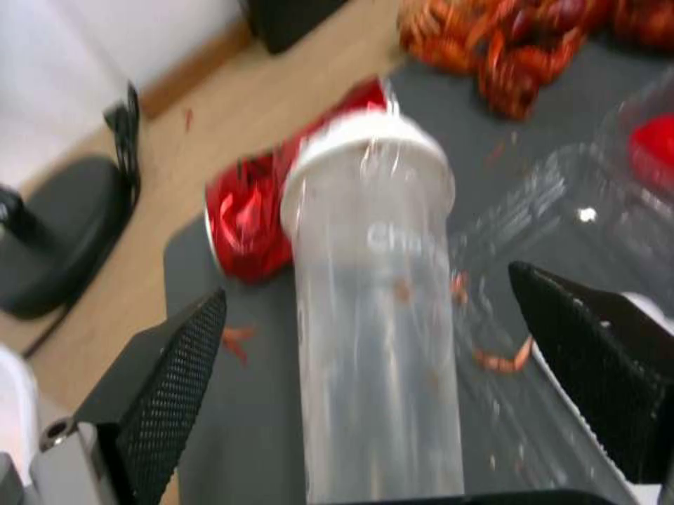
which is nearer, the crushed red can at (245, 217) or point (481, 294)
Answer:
Point (481, 294).
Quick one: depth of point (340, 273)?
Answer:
14.2 cm.
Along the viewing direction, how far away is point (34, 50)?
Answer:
36.3 cm.
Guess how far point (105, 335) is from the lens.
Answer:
29.0 cm.
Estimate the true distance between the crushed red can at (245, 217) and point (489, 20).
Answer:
21.0 cm.
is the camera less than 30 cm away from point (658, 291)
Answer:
Yes.
